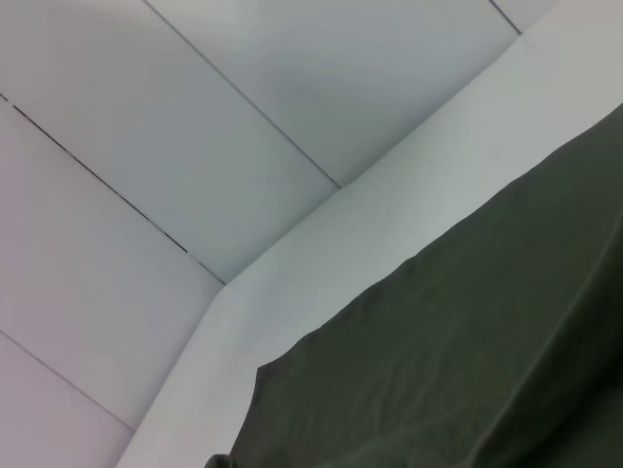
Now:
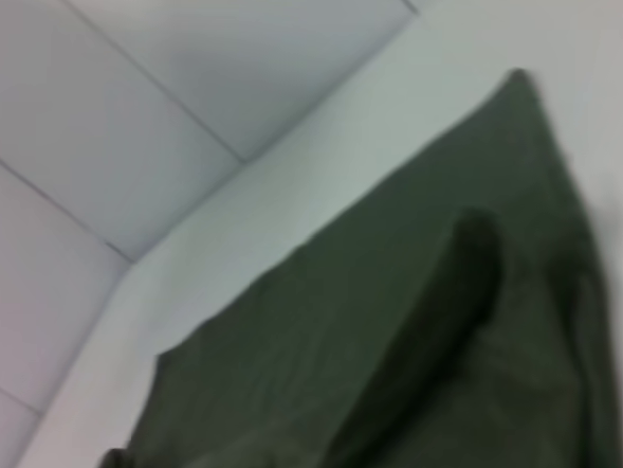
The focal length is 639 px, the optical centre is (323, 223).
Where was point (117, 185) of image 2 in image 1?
[214, 207]
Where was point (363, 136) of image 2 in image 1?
[472, 152]
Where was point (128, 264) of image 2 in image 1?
[220, 285]
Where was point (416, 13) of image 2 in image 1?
[521, 34]
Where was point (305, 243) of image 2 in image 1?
[415, 256]
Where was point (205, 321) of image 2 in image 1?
[308, 335]
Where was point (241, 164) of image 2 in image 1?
[335, 188]
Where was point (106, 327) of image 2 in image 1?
[199, 346]
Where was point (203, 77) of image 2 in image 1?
[303, 101]
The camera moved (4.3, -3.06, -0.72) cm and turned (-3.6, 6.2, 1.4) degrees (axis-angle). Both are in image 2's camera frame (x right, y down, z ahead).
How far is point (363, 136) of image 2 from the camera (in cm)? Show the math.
In image 1: (472, 152)
Lens distortion: small
Without the rotation = (472, 152) rotated by (3.6, -6.2, -1.4) degrees = (399, 110)
Parallax in x = 399 − 363 = 36 px
Pixels from centre = 399 − 323 = 76 px
Depth = (focal length × move right − pixels from centre × move ahead) / parallax = (639 × 4.3 − 76 × (-0.72)) / 36 = (2747.7 − (-54.72)) / 36 = 2802.42 / 36 = 77.8 cm
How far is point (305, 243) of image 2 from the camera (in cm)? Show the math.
In image 1: (415, 256)
Lens distortion: small
Without the rotation = (415, 256) rotated by (3.6, -6.2, -1.4) degrees = (345, 214)
Parallax in x = 345 − 305 = 40 px
Pixels from centre = 345 − 323 = 22 px
Depth = (focal length × move right − pixels from centre × move ahead) / parallax = (639 × 4.3 − 22 × (-0.72)) / 40 = (2747.7 − (-15.84)) / 40 = 2763.54 / 40 = 69.1 cm
